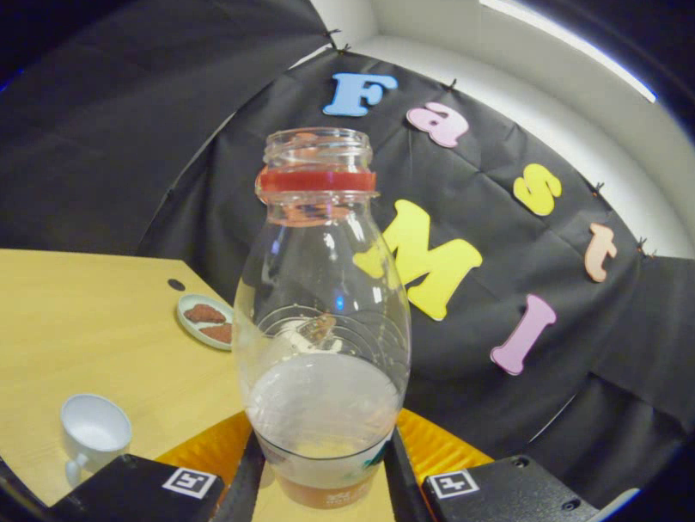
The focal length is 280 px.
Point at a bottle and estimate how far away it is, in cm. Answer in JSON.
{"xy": [321, 349], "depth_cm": 7.9}
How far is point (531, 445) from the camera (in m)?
0.725
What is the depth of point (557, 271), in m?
0.770
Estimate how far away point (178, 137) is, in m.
0.772
